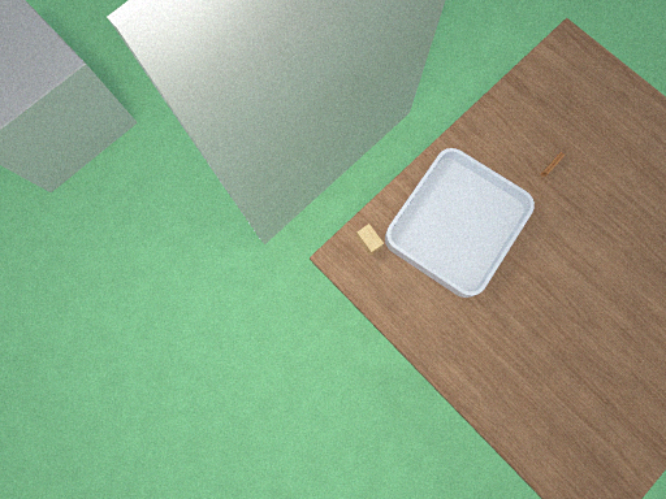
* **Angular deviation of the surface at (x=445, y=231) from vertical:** 90 degrees
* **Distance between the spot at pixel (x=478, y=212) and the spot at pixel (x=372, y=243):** 25 cm
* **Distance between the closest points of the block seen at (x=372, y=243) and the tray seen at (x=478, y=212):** 1 cm
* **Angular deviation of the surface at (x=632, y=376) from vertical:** 90 degrees
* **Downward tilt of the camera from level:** 78 degrees
